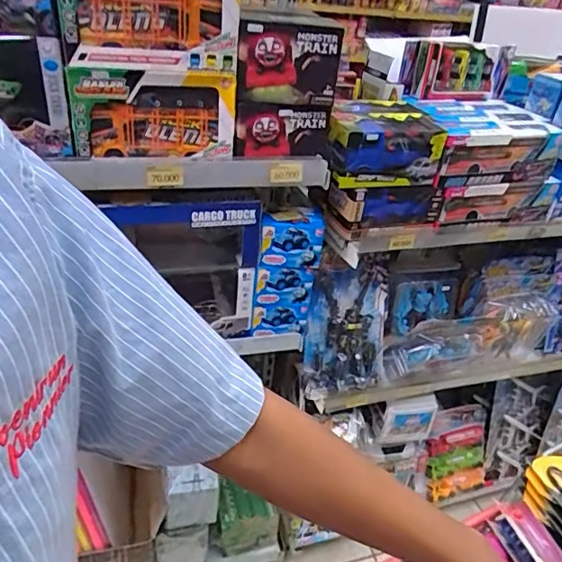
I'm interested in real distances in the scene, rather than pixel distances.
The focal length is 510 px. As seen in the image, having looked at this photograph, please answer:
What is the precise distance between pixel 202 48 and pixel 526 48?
119.2 centimetres

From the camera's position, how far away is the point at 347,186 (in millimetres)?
872

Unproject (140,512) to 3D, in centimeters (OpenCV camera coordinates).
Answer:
(-33.1, 54.8, 119.9)

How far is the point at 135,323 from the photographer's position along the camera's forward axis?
0.31 metres

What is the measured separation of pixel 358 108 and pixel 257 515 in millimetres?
989

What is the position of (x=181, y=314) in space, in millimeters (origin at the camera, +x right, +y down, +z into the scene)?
(-65, 22, 330)

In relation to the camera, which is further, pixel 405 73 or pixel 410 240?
pixel 405 73

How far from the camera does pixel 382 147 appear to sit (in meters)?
0.84

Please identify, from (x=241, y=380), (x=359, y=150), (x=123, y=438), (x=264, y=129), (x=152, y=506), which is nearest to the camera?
(x=123, y=438)

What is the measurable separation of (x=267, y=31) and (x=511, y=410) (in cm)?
128.4

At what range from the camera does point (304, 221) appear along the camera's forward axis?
0.89m

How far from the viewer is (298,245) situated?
0.89 m

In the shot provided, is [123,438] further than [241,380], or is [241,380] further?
[241,380]

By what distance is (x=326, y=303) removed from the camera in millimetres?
1066

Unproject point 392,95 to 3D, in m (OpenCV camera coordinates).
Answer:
(0.229, -0.383, 1.044)

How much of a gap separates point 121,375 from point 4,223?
0.373ft

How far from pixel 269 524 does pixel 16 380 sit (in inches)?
50.37

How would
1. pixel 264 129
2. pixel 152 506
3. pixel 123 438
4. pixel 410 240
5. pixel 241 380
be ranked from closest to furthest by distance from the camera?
pixel 123 438, pixel 241 380, pixel 264 129, pixel 410 240, pixel 152 506

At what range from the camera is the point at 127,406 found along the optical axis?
1.027 ft

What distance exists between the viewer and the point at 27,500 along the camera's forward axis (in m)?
0.23

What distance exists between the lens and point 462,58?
108.4cm

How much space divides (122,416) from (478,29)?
4.838ft

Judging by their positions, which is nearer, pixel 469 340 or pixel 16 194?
pixel 16 194
